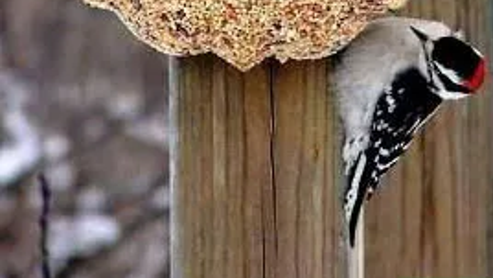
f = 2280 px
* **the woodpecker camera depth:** 1.43m
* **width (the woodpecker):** 0.07m
